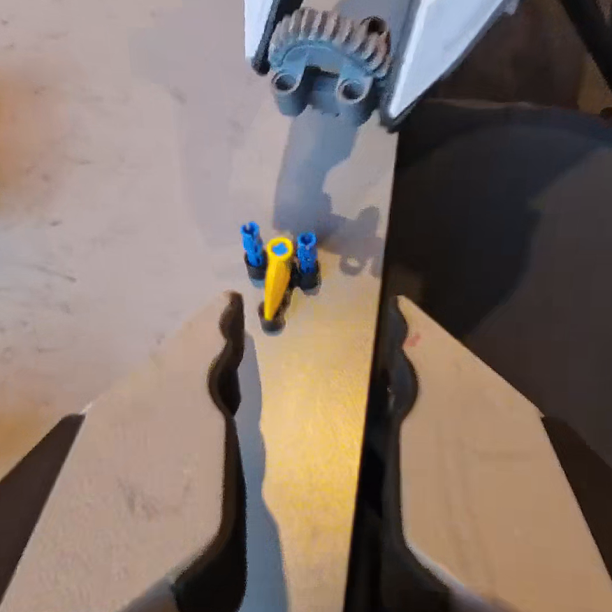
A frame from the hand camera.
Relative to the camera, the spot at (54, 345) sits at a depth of 6.7 in.
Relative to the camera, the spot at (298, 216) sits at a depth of 7.4 in.
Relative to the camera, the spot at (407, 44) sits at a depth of 4.9 in.
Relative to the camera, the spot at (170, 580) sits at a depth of 2.6 in.
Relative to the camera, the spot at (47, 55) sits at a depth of 8.6 in.
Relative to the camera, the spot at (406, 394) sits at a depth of 4.0 in.
